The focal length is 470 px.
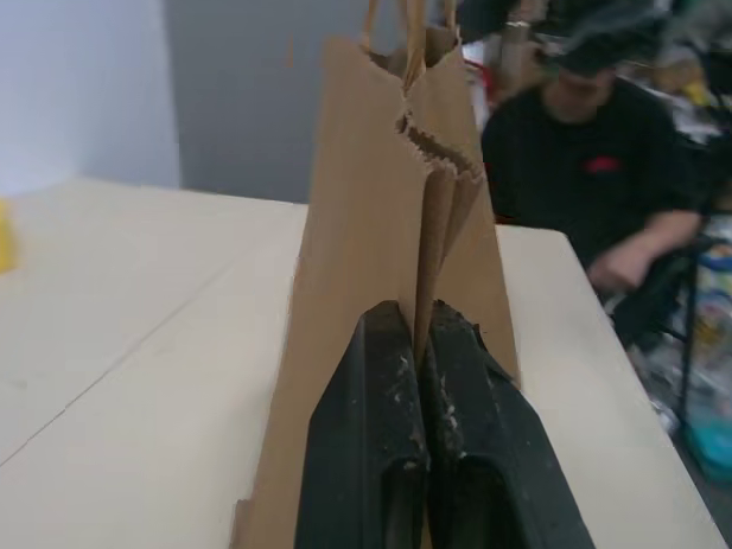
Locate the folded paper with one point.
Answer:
(369,170)

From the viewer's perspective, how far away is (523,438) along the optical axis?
61 millimetres

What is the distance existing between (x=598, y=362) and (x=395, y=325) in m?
0.346

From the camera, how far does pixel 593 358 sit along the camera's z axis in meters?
0.369

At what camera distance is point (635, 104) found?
888mm

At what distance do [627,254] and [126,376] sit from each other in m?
0.866

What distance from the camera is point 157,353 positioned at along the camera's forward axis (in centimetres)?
34.1

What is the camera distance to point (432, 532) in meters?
0.063

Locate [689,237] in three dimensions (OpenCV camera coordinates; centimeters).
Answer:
(64.0, -7.3, 90.7)

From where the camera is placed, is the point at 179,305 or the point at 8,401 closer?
the point at 8,401

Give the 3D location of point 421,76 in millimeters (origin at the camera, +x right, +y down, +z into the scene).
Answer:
(13, -46, 108)

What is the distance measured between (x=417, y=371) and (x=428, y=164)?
3.3 centimetres

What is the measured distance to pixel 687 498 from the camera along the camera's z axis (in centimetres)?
25.4

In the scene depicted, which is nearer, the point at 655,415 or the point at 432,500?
the point at 432,500

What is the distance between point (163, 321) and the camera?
377mm

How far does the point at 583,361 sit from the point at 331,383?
34.7 centimetres

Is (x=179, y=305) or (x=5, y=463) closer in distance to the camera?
(x=5, y=463)

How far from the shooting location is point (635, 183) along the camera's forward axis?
0.935m
